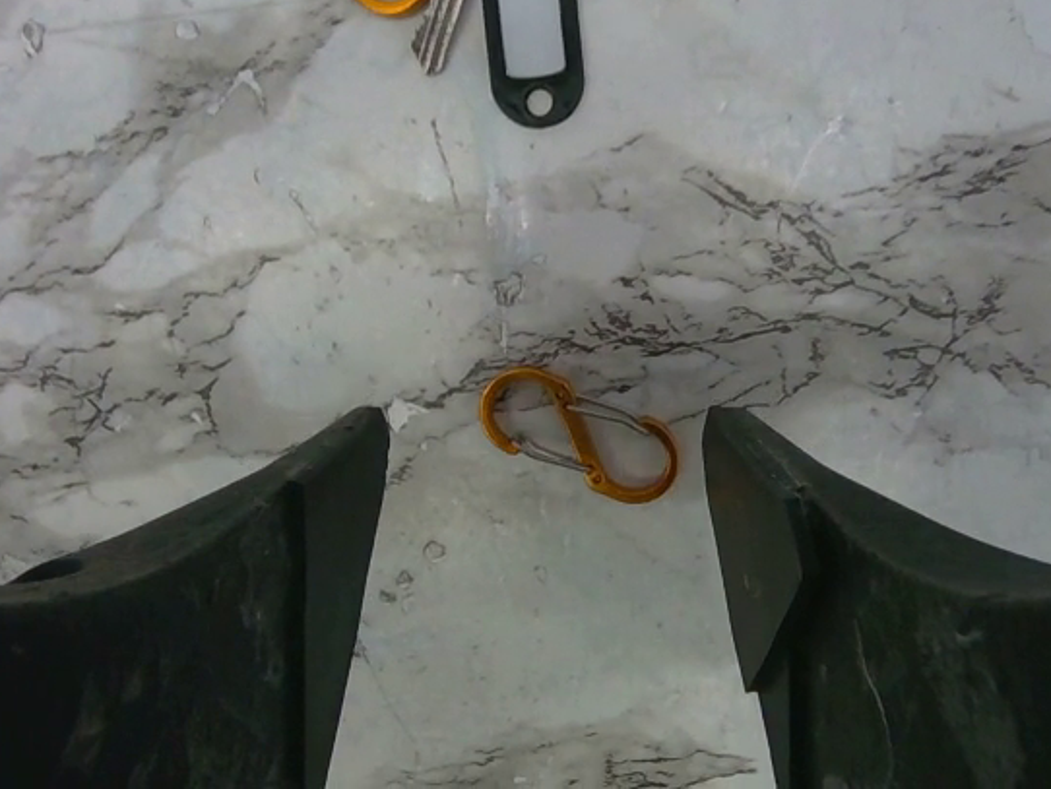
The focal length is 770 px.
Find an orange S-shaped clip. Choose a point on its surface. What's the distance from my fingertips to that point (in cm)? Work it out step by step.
Where the fingertips would meet: at (544, 421), depth ≈ 14.9 cm
Orange S-shaped clip: at (573, 410), depth ≈ 18.9 cm
Ahead = object depth − fingertip depth = 18.9 − 14.9 = 4.0 cm
Right of the fingertips ≈ 0.5 cm
Down from the fingertips ≈ 0.2 cm
Distance = √(ahead² + right² + down²) = √(4.0² + 0.5² + 0.2²) = 4.0 cm
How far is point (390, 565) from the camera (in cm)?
20.2
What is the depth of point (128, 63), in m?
0.19
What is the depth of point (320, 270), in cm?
19.2
